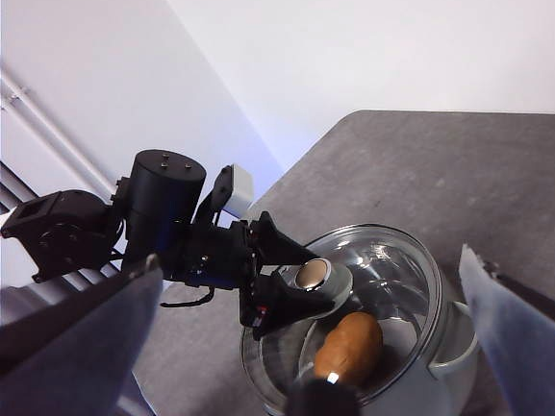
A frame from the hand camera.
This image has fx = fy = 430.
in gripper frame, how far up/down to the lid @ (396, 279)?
Down: 23.1 cm

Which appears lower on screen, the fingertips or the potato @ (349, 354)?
The potato @ (349, 354)

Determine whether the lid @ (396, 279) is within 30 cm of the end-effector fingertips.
No

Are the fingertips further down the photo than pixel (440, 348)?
No

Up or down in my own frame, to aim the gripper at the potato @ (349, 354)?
Down

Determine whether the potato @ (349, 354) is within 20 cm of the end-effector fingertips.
No

